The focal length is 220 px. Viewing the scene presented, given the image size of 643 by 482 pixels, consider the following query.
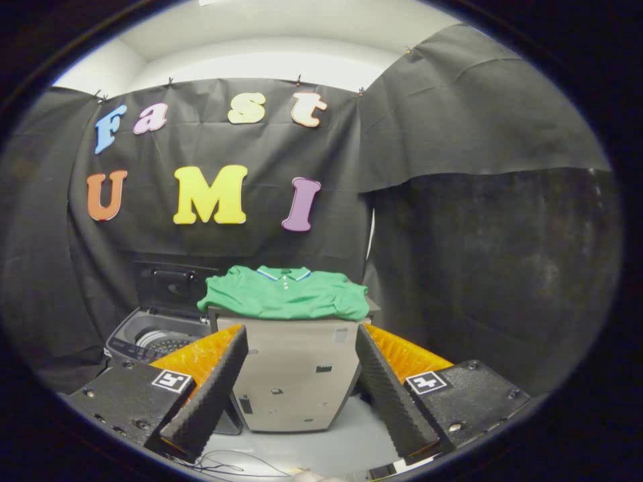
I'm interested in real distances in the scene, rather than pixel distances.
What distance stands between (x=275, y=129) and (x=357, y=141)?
41.3 centimetres

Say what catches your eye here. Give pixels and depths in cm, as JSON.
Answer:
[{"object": "pale grey cabinet", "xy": [294, 375], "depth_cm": 44.3}, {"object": "top-loading washing machine", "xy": [157, 338], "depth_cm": 55.6}, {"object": "folded green collared polo shirt", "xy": [286, 293], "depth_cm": 49.5}]

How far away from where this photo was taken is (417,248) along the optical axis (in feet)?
2.338

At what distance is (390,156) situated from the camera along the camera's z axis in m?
0.728

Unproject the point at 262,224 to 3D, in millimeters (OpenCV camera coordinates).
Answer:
(-275, -89, 980)

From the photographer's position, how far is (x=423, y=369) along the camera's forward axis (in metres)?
0.082

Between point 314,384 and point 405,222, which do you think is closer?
point 314,384

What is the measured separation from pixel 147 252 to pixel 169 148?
61.4 cm

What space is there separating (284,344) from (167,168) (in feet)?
3.321

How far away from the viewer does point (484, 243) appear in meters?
0.444

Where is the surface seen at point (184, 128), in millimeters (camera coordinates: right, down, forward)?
(-672, -659, 768)

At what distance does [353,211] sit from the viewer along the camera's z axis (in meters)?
1.009

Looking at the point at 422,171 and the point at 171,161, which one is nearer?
the point at 422,171

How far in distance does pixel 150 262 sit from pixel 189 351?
74.3 cm

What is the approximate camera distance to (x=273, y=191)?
0.963 meters

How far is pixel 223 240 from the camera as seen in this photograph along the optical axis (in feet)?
3.084

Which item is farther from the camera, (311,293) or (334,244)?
(334,244)

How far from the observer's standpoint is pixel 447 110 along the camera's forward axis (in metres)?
0.418
